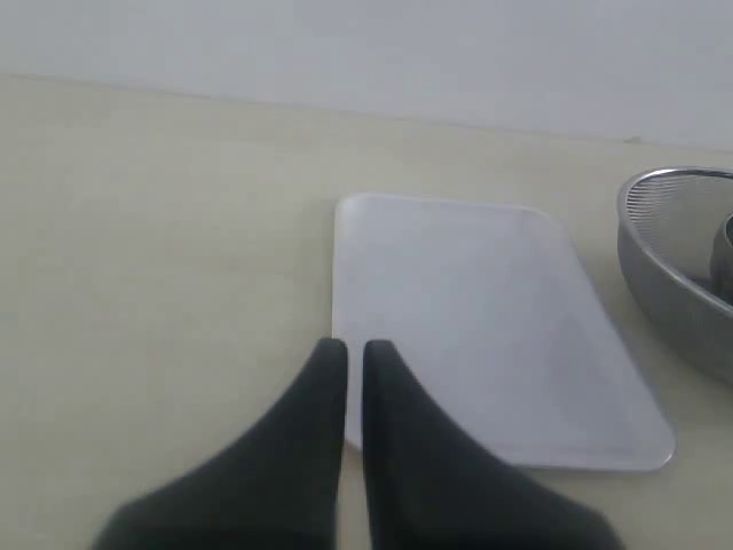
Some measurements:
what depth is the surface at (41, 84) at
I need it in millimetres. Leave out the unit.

635

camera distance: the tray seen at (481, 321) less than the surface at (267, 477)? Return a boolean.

False

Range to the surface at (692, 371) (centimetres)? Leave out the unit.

37.4

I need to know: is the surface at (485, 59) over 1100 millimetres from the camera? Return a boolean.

False

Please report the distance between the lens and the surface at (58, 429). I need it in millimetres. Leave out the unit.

289

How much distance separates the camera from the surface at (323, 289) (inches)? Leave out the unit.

15.8

